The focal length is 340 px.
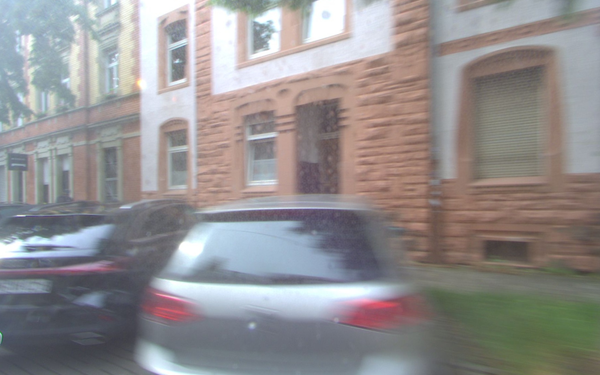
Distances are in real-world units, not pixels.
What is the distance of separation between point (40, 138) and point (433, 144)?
705 inches

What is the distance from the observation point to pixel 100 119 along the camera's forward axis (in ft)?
45.7

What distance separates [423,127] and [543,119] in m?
2.06

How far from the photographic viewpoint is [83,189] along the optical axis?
562 inches

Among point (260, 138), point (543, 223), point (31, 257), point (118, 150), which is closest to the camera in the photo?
point (31, 257)

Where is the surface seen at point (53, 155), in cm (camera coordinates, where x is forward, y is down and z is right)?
(1569, -140, -1127)

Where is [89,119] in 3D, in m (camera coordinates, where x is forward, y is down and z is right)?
(14.32, -2.68, -8.76)

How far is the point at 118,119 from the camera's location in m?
13.0

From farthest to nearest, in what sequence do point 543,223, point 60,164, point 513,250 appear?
point 60,164
point 513,250
point 543,223

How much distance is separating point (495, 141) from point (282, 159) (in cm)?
480

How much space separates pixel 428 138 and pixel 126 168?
35.8ft

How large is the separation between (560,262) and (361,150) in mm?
4158

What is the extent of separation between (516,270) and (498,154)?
211 centimetres

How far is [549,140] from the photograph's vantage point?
6.06 m

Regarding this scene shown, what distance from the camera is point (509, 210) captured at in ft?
20.5

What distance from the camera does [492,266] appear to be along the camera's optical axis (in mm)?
6353

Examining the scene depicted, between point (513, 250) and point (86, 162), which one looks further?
point (86, 162)

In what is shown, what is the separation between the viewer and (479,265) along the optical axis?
6.46 meters

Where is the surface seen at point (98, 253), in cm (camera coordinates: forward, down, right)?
(305, 57, -181)

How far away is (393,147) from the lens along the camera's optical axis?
23.8 feet

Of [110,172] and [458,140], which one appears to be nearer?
[458,140]

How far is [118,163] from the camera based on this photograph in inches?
515

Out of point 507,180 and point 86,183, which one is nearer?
point 507,180
